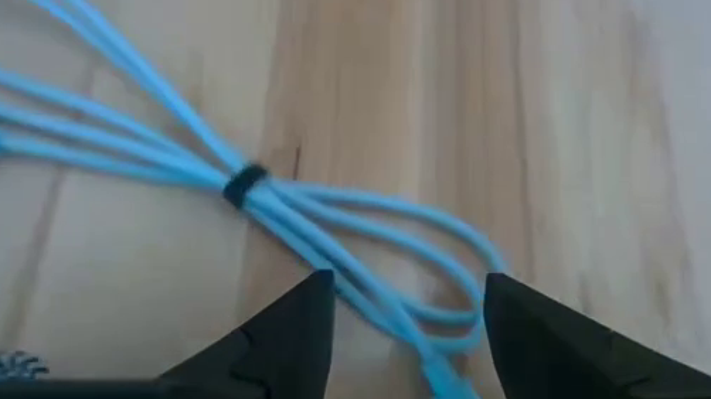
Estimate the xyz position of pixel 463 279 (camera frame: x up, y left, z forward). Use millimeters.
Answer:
(-21, -28, 120)

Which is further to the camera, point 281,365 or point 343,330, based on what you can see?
point 343,330

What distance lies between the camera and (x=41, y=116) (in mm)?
111

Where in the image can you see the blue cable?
(285, 210)

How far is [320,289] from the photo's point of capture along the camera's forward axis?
9.4 centimetres

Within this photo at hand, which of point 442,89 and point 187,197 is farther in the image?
point 442,89

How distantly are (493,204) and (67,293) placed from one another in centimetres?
10.9

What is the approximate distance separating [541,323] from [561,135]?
8.5 centimetres

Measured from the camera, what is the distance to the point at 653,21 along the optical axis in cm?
16.8

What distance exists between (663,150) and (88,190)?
0.17m

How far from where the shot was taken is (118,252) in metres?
0.11

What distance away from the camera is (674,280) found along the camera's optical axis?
0.441ft

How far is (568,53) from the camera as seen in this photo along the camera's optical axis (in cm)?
15.5

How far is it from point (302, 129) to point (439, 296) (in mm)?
58

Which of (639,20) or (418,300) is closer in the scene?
(418,300)

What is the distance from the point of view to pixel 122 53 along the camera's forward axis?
0.12 m

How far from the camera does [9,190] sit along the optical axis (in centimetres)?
10.8

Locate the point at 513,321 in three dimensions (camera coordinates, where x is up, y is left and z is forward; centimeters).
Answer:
(-2.4, -3.1, 8.8)
